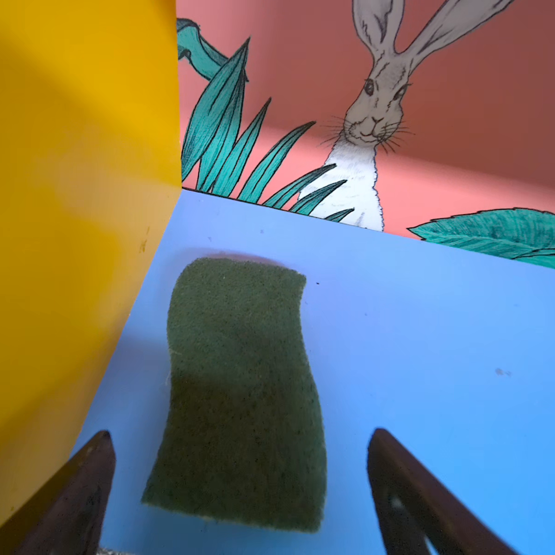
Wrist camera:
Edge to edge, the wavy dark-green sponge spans 7 centimetres.
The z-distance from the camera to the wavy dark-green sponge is 14 centimetres.
